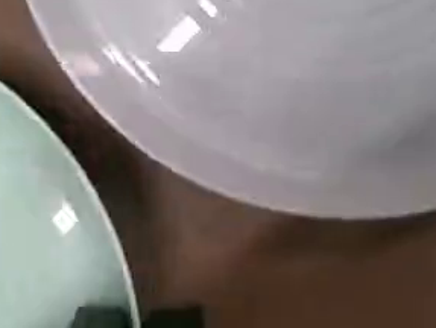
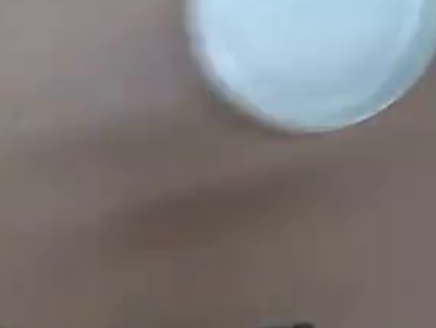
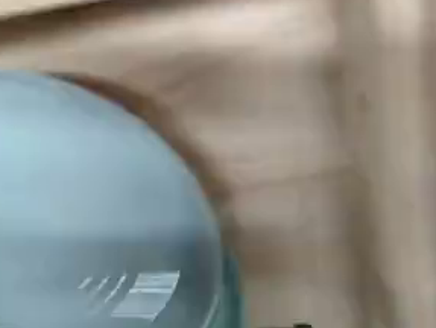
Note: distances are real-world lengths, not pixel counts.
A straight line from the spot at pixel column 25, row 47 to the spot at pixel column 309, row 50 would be 12 centimeters long.
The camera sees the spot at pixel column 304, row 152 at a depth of 27 centimeters.
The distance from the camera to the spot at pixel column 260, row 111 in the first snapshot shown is 17 centimeters.
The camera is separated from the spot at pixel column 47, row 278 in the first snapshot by 18 centimeters.
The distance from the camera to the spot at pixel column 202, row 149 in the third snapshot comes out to 27 centimeters.
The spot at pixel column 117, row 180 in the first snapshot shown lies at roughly 18 centimeters from the camera.
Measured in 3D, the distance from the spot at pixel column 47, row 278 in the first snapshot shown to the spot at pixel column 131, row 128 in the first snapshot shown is 5 centimeters.
